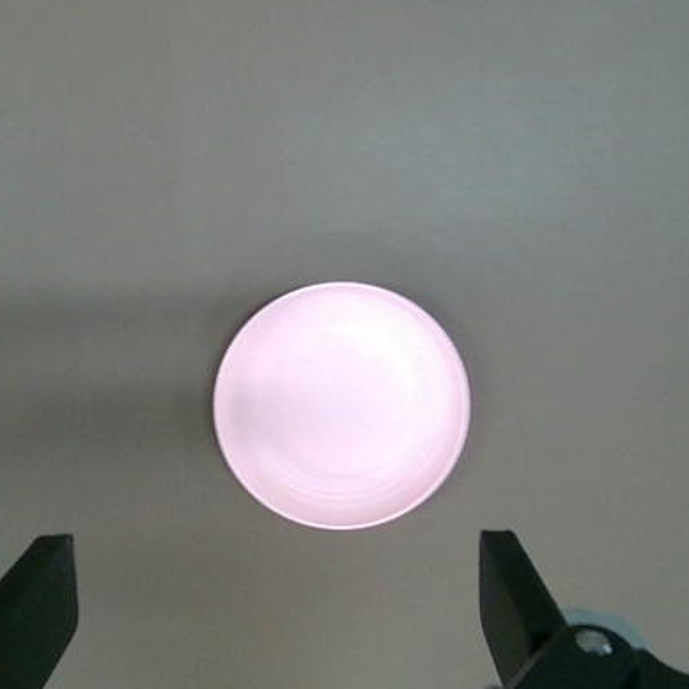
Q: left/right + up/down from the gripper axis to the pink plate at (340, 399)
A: It's 0.029 m to the right and 0.068 m down in the gripper's frame.
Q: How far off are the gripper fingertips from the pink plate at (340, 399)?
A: My estimate: 0.388 m.
